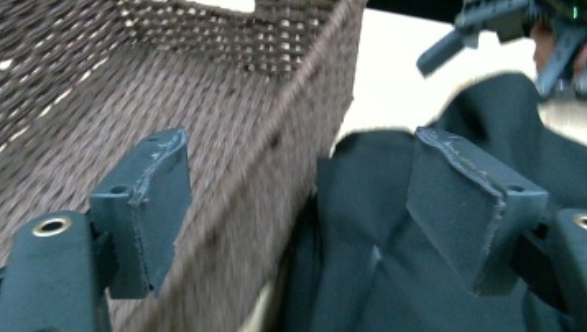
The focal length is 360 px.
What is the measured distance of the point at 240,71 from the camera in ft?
1.176

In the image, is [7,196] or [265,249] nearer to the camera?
[265,249]

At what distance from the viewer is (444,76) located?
0.370m

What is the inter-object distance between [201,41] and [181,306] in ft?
0.966

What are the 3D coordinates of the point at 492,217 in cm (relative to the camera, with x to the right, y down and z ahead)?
(4.1, 1.1, 7.6)

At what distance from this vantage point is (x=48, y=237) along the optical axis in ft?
0.211

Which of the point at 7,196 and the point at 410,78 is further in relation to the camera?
the point at 410,78

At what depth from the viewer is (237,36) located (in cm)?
33.6

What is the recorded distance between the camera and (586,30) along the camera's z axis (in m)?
0.240

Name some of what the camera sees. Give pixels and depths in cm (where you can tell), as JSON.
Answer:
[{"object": "basket", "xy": [240, 69], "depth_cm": 35.9}, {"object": "garment", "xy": [387, 235]}]

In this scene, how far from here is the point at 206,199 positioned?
0.272m

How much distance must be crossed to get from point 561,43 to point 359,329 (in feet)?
0.752

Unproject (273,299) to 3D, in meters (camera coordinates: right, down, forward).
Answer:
(-0.013, 0.086, 0.230)

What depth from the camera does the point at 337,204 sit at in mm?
227

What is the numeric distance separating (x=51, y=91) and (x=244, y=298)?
274 millimetres

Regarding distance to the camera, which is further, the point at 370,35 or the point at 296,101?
the point at 370,35

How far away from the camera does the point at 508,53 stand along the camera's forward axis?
1.285 ft

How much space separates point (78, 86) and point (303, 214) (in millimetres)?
265
